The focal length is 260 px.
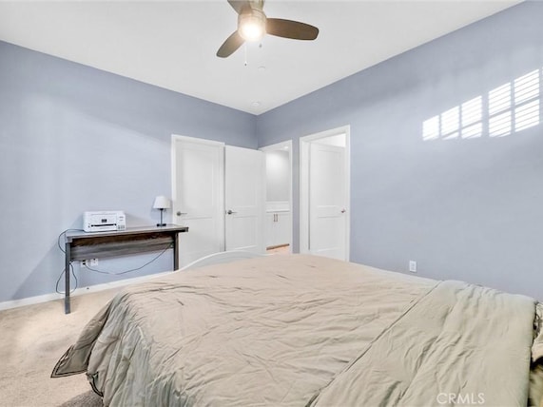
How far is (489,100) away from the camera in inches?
87.6

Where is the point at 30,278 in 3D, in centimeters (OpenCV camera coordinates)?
(-260, 81, 289)

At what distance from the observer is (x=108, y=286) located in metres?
3.33

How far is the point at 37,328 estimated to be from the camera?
91.8 inches

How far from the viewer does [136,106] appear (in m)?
3.52

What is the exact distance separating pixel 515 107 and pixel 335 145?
2792 mm

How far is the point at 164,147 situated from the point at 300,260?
278 cm

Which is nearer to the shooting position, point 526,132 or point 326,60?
point 526,132

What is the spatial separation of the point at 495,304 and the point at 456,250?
1.56 meters

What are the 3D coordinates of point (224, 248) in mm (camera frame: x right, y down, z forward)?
(-764, 747, 4304)

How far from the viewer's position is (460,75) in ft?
7.86

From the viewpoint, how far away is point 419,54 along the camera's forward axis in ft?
8.74

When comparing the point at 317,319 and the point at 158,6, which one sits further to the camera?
the point at 158,6

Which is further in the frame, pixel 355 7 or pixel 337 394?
pixel 355 7

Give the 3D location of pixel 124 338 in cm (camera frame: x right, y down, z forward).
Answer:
(-63, 57, 113)

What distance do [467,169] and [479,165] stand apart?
0.10 meters

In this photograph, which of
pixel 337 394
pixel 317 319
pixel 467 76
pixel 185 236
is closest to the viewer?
pixel 337 394

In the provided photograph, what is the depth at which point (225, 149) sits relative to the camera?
4.30 metres

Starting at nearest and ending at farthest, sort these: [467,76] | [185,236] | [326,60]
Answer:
[467,76] → [326,60] → [185,236]

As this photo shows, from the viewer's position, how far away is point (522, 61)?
206 cm

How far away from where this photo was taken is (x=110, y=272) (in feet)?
11.0

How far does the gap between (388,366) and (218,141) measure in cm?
407

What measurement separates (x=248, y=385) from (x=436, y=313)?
83 cm
